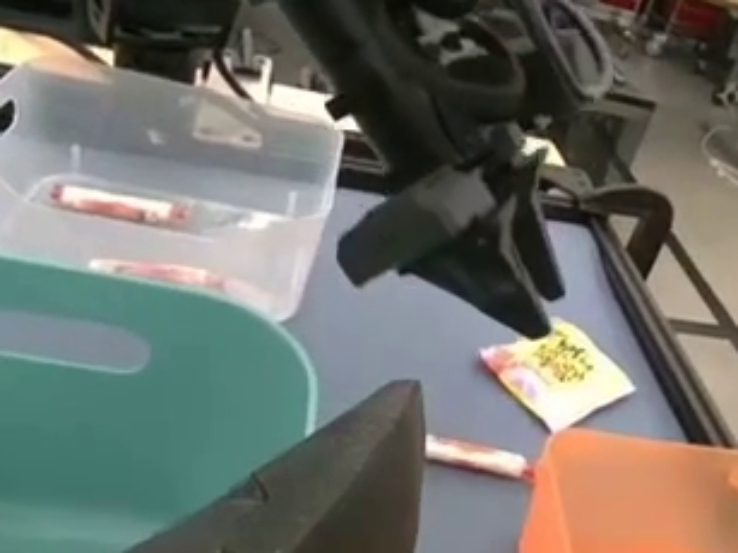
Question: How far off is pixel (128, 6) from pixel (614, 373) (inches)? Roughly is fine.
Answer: 16

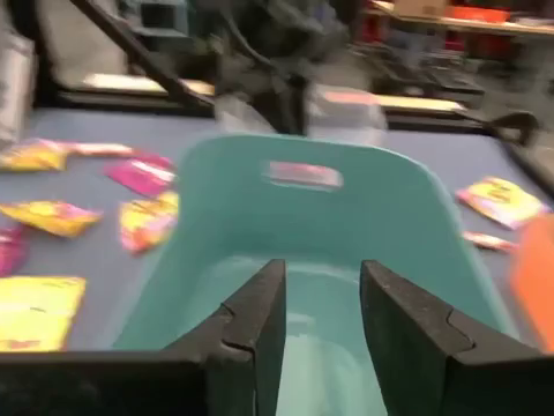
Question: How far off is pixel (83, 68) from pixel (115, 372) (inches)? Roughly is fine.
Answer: 151

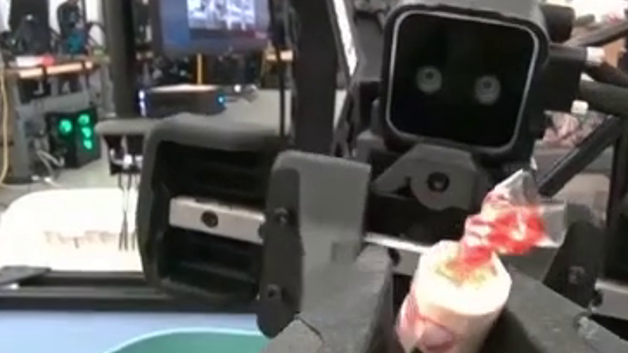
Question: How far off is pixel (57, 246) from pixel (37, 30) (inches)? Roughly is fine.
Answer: 135

